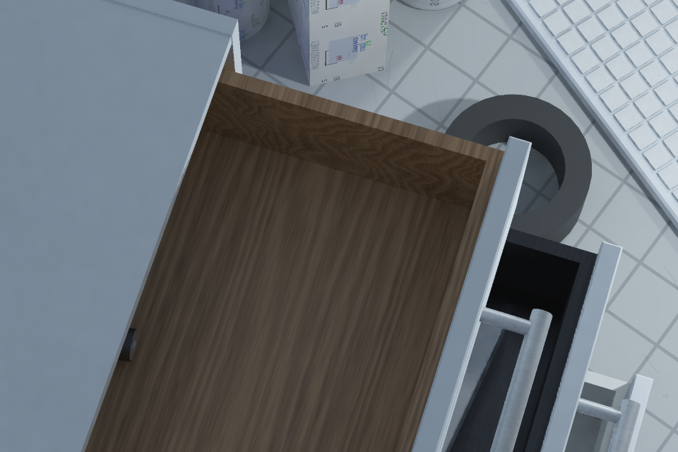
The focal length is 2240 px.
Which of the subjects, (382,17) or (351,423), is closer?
(351,423)

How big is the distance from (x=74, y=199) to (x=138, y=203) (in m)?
0.03

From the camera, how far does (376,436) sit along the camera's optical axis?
1188mm

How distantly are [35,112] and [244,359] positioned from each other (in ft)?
0.59

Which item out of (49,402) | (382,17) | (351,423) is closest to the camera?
(49,402)

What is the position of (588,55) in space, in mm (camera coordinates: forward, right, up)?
(1737, 194, 132)

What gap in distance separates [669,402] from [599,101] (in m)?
0.24

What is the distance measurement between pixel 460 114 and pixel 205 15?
1.837 ft

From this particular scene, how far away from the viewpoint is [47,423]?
1078mm

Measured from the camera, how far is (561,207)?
5.452ft

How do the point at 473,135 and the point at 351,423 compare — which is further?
the point at 473,135

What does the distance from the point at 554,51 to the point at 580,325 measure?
1.809 ft

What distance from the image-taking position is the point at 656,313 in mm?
1686

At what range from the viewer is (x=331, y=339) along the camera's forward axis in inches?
47.45

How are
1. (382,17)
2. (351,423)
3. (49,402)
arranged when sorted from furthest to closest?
(382,17), (351,423), (49,402)

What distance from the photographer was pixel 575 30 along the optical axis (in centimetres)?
174.7

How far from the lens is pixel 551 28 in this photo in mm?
1744

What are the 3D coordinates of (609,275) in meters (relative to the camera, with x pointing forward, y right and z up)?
(1.234, 0.149, -0.027)

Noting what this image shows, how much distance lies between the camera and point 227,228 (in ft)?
4.02

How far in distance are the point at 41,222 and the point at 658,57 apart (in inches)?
29.66

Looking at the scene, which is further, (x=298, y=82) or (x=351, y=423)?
(x=298, y=82)

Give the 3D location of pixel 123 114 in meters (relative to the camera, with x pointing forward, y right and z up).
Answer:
(1.132, -0.109, 0.057)

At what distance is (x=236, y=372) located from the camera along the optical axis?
1.20 metres
